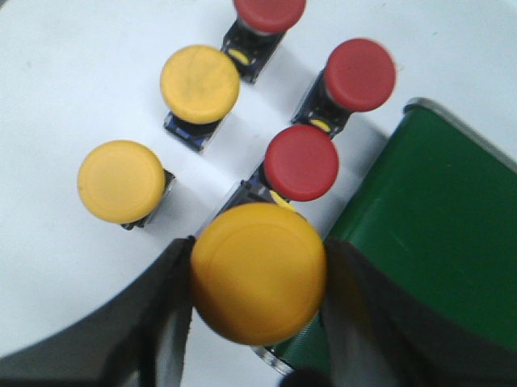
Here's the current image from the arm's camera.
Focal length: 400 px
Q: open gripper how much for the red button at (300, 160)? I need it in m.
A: Around 0.04m across.
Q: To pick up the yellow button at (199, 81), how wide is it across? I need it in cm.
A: It measures about 4cm.
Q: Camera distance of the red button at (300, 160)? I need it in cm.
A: Estimated at 20cm.
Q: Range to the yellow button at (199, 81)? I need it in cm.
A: That's 19cm.
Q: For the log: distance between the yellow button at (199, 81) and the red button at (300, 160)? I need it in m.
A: The distance is about 0.06m.
